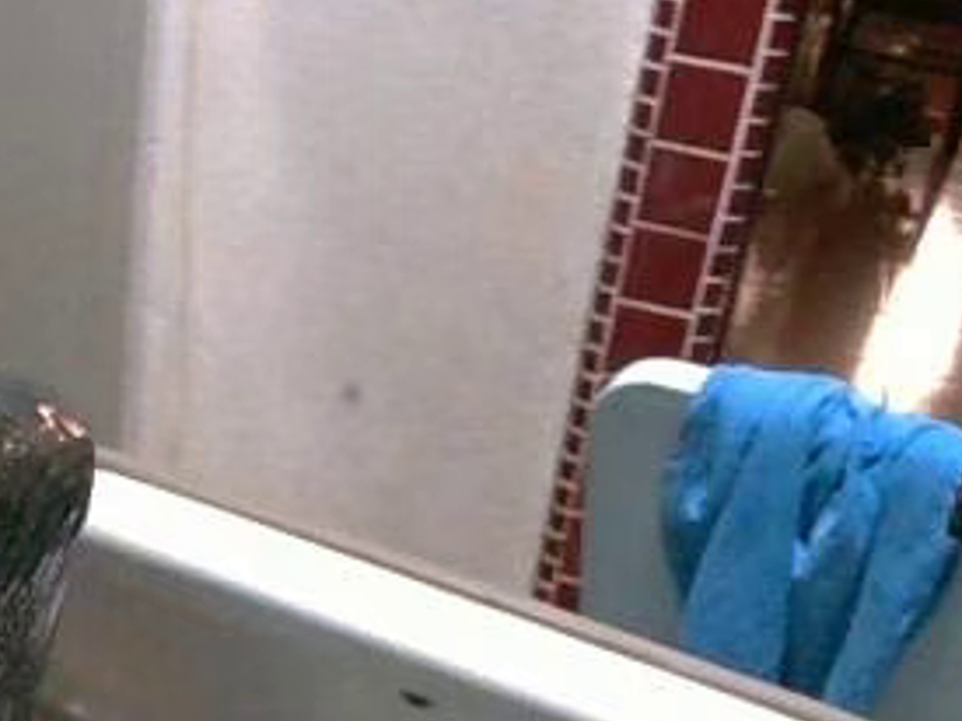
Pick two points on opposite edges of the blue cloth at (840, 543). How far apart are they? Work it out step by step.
True size ≈ 13.1 cm
Endpoints: (667, 480), (943, 581)
Size in pixels = √((943 − 667)² + (581 − 480)²) = 294 px
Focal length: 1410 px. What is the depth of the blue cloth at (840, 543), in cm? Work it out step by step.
Depth = focal length × true size ÷ size in pixels = 1410 × 13.1 ÷ 294 = 62.8 cm
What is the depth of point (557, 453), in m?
0.926
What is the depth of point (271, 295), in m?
0.938
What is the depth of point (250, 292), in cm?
94.2
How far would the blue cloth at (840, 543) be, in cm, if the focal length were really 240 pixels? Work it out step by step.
Depth = focal length × true size ÷ size in pixels = 240 × 13.1 ÷ 294 = 10.7 cm
